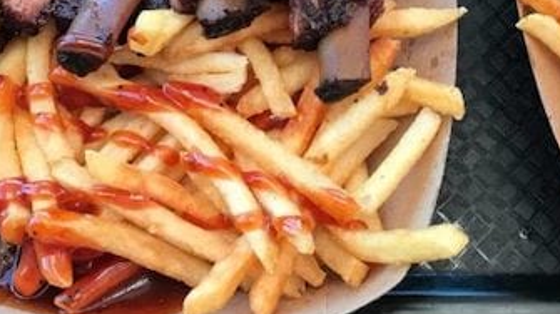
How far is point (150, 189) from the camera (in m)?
0.298
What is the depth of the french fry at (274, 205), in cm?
29.5
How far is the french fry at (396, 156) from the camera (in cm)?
31.4
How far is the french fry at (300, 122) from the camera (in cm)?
32.3
